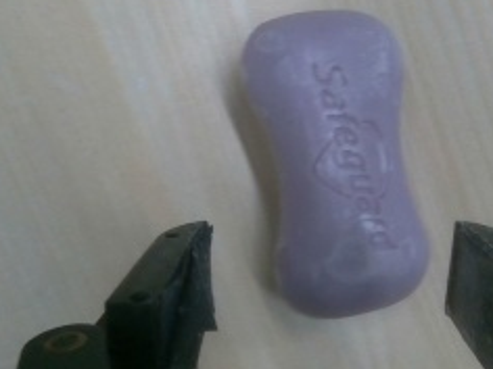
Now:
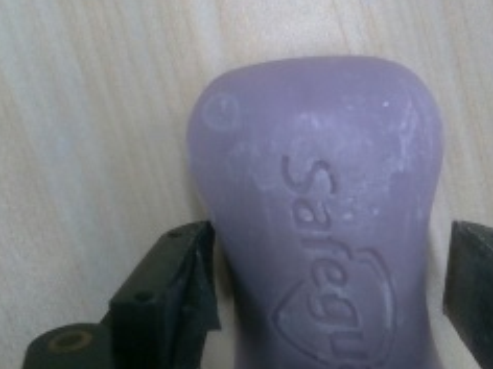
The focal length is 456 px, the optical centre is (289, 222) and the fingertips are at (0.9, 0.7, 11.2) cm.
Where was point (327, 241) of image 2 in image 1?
[342, 116]
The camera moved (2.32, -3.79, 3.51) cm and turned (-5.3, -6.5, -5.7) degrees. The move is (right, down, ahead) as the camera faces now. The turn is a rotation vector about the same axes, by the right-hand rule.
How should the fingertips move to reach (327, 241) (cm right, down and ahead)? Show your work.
Same point in image 1: (342, 116)
Lens distortion: small
Without the rotation = (342, 116) rotated by (5.3, 6.5, 5.7) degrees = (410, 76)
Disparity in y = 76 - 241 = -165 px
Pixels from centre = 76 - 222 = -146 px
Depth = (focal length * move down - pixels from centre * move ahead) / disparity = (456 * (-3.79) - (-146) * 3.51) / (-165) = (-1728.24 - (-512.46)) / (-165) = -1215.78 / (-165) = 7.4 cm
Right of the camera = (x - centre x) * depth / focal length = (327 - 289) * 7.4 / 456 = 0.6 cm
Down from the camera = (y - centre y) * depth / focal length = (241 - 222) * 7.4 / 456 = 0.3 cm
Offset = (right, down, depth) - fingertips = (0.6, 0.3, 7.4) - (0.9, 0.7, 11.2) = (-0.3, -0.4, -3.8) cm
Between the fingers? maybe
